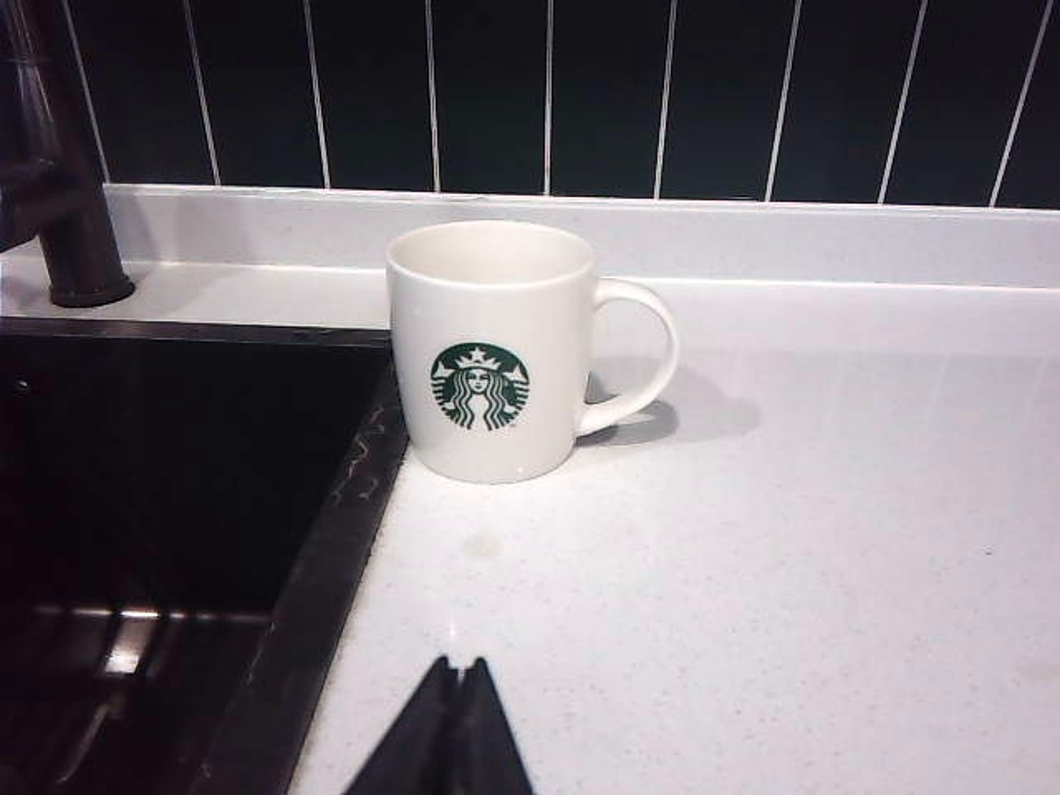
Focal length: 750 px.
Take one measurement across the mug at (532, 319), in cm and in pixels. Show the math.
True span ≈ 11.3 cm
Edges: (523, 222), (548, 469)
Span in pixels = √((548 − 523)² + (469 − 222)²) = 248 px
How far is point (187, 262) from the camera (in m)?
0.551
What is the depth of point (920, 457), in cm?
34.7
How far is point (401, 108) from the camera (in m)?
0.508
